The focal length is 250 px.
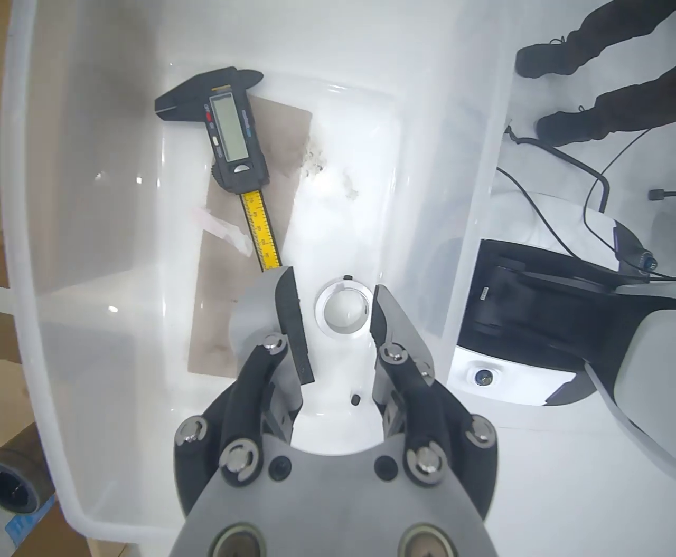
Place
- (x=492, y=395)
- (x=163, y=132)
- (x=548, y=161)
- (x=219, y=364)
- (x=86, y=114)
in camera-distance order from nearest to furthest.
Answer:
(x=86, y=114)
(x=163, y=132)
(x=219, y=364)
(x=492, y=395)
(x=548, y=161)

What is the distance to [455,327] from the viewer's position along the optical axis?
12.1 centimetres

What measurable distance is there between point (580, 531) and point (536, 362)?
195.9cm

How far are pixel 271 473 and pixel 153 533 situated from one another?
14.1cm

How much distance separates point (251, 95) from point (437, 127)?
13.7 centimetres

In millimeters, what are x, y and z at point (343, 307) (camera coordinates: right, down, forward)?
(8, 14, 210)

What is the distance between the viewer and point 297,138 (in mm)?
179

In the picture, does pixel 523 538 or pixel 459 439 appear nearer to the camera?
pixel 459 439

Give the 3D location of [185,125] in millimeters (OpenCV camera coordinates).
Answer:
(-103, -115, 169)

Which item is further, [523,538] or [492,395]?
[523,538]

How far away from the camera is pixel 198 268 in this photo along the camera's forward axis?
19.0 cm

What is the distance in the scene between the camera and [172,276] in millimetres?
190

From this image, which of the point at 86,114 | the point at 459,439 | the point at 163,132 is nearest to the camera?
the point at 459,439

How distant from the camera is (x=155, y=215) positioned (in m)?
0.18

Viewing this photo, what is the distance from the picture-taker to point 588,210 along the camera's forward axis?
0.61 meters

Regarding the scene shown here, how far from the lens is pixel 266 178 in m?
0.17

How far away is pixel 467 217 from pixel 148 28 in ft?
0.73

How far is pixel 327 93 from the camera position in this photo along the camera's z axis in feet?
0.57

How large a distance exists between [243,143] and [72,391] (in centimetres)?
16.8

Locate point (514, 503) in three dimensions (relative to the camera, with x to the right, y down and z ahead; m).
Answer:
(0.978, 1.154, 1.251)

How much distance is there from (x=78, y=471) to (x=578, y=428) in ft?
6.05

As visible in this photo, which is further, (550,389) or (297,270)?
(550,389)

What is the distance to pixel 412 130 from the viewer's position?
186 millimetres
